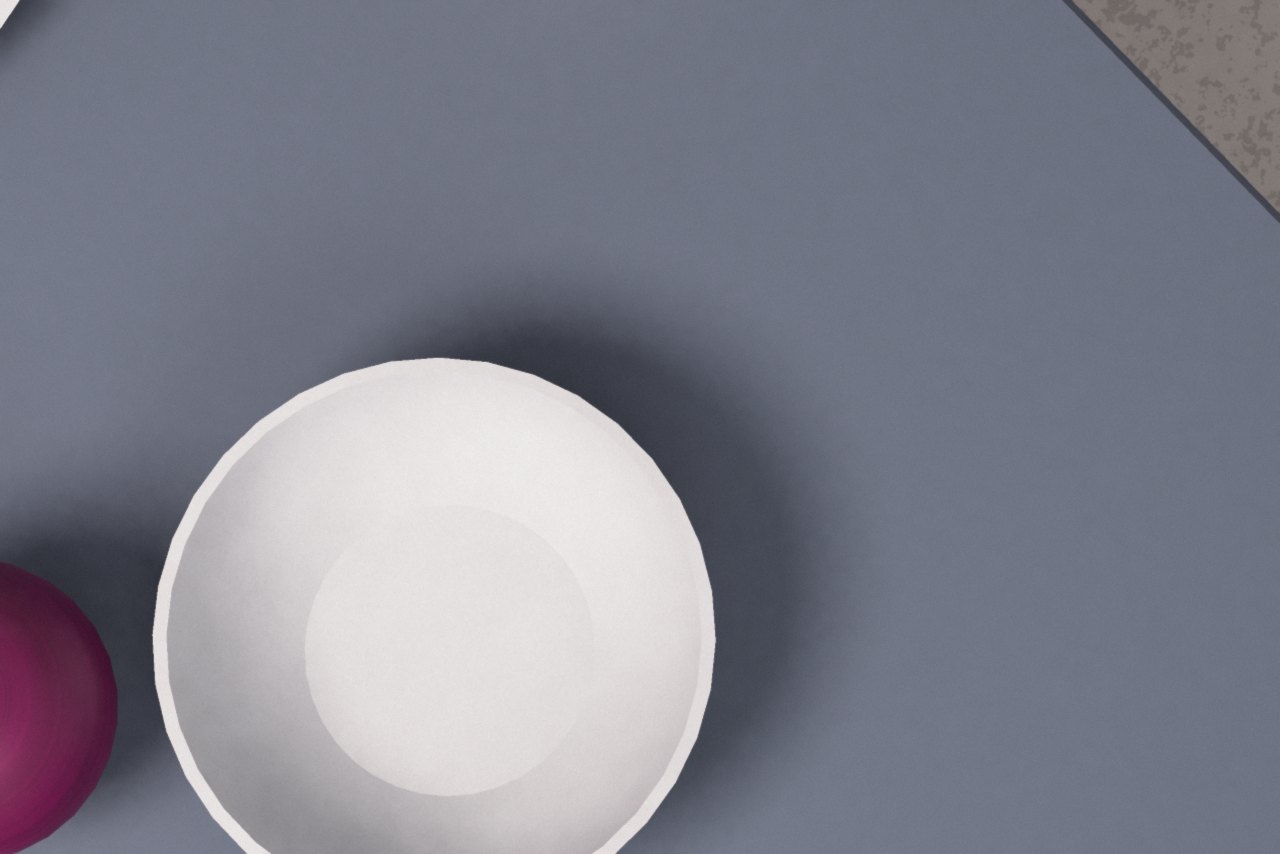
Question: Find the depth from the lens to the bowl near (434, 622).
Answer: approx. 0.952 m

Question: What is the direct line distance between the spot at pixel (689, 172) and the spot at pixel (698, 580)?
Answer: approx. 0.104 m

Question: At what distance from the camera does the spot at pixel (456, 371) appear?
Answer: approx. 0.926 m

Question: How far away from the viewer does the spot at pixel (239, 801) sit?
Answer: approx. 0.925 m

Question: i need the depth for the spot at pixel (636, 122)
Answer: approx. 0.968 m

